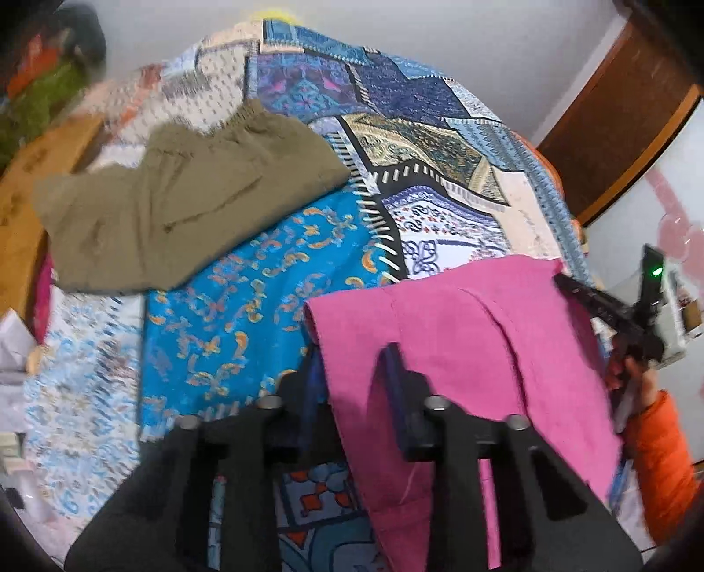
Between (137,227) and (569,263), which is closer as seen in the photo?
(137,227)

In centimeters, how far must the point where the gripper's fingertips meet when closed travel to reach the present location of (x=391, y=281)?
5.3

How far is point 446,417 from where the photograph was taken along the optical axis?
6.9cm

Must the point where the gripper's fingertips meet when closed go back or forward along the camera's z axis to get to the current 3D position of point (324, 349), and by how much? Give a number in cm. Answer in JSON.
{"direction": "back", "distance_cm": 2.1}

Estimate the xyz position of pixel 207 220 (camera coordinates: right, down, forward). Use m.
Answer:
(-0.134, -0.059, 0.219)

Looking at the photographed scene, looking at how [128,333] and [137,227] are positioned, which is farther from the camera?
[137,227]

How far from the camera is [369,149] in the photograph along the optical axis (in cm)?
23.7

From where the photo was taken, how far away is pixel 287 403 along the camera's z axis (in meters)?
0.078

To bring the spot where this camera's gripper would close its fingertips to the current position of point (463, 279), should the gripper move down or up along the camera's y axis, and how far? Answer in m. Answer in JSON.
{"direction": "up", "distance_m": 0.038}

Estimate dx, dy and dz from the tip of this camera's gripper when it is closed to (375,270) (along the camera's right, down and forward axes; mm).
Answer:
(14, -43, 31)

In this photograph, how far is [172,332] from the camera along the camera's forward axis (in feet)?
0.574

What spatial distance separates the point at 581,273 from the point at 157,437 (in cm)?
57.0

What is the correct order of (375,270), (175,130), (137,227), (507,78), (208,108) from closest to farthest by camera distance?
(375,270) → (137,227) → (175,130) → (208,108) → (507,78)

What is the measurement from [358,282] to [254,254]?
8.7 cm

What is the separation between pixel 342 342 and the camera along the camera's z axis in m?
0.113

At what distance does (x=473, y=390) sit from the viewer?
0.118 metres

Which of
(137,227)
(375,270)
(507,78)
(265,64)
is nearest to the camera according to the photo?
(375,270)

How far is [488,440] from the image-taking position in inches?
2.46

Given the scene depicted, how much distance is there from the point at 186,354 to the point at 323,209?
151 millimetres

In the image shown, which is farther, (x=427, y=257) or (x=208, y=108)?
(x=208, y=108)

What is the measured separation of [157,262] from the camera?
0.202 meters

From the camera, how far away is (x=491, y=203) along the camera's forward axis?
0.996ft

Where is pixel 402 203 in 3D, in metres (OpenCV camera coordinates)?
(0.038, -0.061, 0.198)

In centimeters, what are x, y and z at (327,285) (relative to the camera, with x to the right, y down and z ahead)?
(-1.5, 0.1, 15.8)

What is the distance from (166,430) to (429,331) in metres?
0.178

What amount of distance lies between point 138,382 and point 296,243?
0.559 ft

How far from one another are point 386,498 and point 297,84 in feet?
1.709
